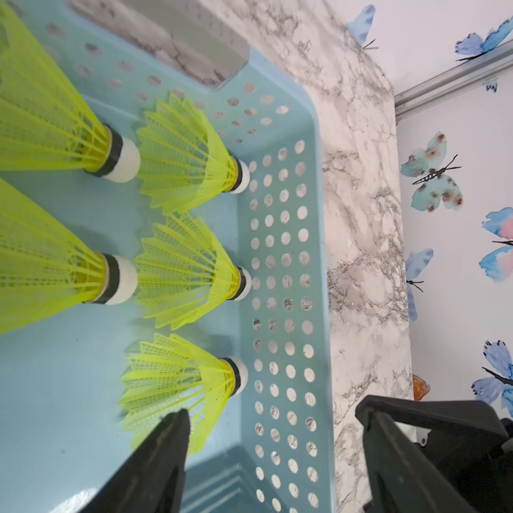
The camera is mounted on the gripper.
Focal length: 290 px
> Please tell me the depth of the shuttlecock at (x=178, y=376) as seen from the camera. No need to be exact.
190mm
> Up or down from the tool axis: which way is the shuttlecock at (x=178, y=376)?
down
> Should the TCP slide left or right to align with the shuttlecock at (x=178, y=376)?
left
